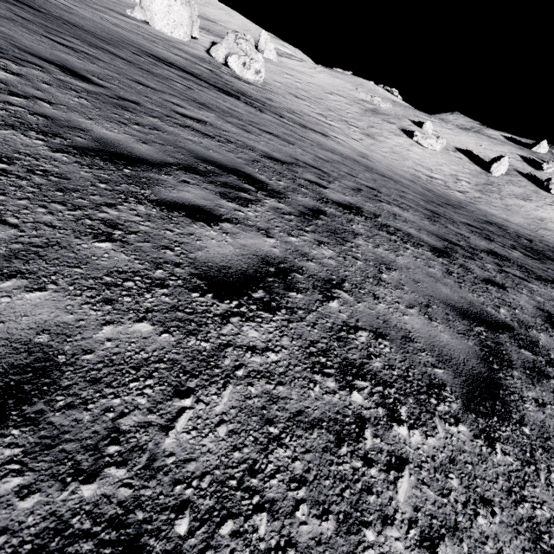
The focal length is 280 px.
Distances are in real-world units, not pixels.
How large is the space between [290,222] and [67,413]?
292 cm

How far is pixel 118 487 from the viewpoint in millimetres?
916

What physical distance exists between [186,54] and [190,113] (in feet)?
62.7

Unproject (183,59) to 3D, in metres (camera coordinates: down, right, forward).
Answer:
(-14.37, -6.20, 18.28)

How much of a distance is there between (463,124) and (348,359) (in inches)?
3037

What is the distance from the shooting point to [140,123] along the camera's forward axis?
14.2ft

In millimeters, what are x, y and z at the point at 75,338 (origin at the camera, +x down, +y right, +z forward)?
(278, -903, 1243)

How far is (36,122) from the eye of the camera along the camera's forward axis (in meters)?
2.83

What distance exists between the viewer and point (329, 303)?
2361 millimetres

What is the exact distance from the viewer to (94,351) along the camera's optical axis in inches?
48.5

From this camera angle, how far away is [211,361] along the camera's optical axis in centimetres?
144

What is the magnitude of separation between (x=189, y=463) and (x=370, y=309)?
1.99 meters

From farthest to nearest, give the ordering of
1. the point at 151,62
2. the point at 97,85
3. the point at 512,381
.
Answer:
the point at 151,62, the point at 97,85, the point at 512,381

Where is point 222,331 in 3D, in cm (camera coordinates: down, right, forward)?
(32, -32, 162)

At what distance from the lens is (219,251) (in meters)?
2.29

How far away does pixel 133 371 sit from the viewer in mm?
1233

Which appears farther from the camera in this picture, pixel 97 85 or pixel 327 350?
pixel 97 85

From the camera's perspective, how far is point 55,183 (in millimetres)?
2115

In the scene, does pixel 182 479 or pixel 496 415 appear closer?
pixel 182 479

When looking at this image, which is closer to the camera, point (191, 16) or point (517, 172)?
point (191, 16)

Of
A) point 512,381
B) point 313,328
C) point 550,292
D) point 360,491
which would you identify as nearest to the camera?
point 360,491

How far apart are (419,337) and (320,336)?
1156 millimetres

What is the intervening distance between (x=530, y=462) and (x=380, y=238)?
3.43 meters
